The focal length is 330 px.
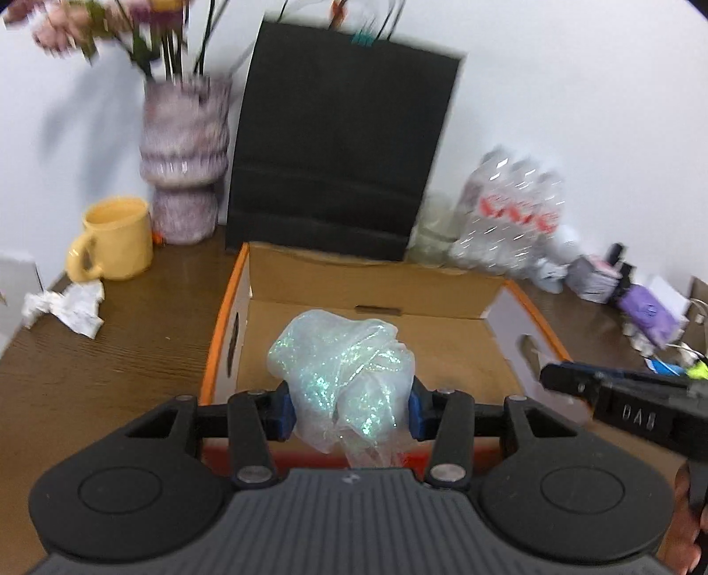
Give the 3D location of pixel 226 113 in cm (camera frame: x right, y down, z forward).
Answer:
(-16.8, -24.5, 37.0)

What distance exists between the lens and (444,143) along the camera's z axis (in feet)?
1.598

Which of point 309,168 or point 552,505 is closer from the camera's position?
point 552,505

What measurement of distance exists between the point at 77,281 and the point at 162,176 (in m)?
0.173

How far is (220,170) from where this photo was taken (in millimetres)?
405

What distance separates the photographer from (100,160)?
1.424ft

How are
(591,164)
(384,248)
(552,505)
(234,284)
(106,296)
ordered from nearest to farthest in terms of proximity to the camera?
(552,505), (234,284), (106,296), (384,248), (591,164)

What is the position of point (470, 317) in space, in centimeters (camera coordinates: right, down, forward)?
(16.1, 2.9, 43.2)

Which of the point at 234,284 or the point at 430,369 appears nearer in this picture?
the point at 234,284

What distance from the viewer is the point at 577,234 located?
537 millimetres

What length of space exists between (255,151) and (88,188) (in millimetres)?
393

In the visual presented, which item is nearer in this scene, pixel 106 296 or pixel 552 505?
pixel 552 505

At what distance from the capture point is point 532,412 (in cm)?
8.3

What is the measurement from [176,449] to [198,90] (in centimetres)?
40.4

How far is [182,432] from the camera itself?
7.1 centimetres

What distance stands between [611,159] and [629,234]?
0.224 metres

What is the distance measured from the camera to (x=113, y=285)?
33.4cm

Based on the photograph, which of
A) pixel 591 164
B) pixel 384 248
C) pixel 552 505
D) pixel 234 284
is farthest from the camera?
pixel 591 164

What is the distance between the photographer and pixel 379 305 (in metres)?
0.399

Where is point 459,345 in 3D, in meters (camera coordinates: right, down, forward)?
(0.131, 0.059, 0.387)

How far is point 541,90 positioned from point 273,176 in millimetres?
476

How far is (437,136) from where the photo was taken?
1.204 feet

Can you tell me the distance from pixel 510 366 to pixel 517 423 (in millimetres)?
331
